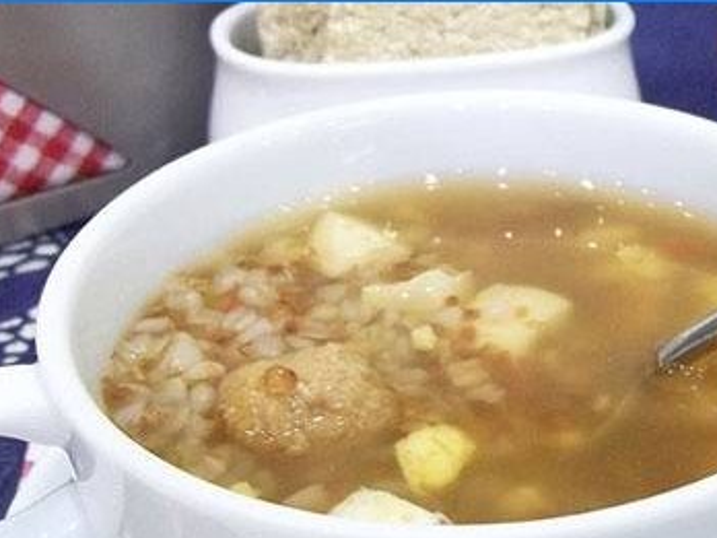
Q1. How long is it, the potato cube located at column 384, row 508, in millimetres?
A1. 14 mm.

Q2. Measure longest side of the meatball.
(A) 24 mm
(B) 35 mm
A2. (A) 24 mm

Q3. please estimate depth for the meatball
(A) 82 mm
(B) 152 mm
(C) 284 mm
(D) 44 mm
A3. (C) 284 mm

